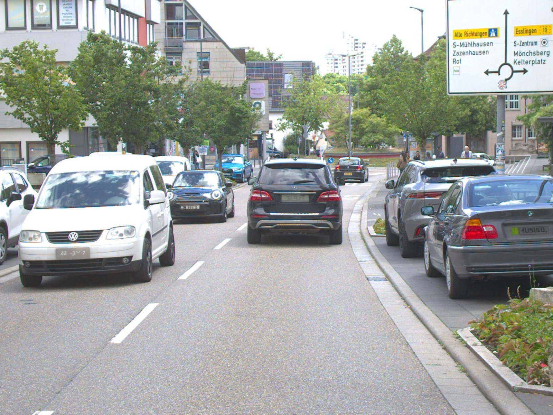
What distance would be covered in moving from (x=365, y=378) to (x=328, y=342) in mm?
1614

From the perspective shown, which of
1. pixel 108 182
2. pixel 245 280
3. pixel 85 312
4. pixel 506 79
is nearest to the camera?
pixel 85 312

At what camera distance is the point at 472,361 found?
975 centimetres

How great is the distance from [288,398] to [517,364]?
1.91 m

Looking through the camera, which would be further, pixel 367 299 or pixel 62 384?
pixel 367 299

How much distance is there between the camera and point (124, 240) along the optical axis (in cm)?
1612

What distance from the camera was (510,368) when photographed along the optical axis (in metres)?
9.22

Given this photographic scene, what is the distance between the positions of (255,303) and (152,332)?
261 cm

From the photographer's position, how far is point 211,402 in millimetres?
8166

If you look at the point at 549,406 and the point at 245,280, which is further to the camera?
the point at 245,280

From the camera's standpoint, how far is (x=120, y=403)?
8.08 m

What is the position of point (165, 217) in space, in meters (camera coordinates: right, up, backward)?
(-1.63, -0.14, -17.38)

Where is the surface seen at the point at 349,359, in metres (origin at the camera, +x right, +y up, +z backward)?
(0.61, -1.27, -9.92)

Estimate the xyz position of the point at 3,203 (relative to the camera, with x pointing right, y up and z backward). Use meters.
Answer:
(-4.58, 0.07, -19.88)

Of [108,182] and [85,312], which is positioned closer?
[85,312]

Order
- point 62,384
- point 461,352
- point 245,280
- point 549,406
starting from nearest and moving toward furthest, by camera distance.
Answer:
1. point 549,406
2. point 62,384
3. point 461,352
4. point 245,280

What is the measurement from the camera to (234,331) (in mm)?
11544

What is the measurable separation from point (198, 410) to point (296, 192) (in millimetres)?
14907

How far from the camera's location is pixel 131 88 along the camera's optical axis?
37282mm

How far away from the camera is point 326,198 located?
22863 millimetres

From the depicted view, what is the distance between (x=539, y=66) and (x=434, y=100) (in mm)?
15676

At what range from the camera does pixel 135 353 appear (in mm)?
10176

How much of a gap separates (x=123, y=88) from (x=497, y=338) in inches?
1079
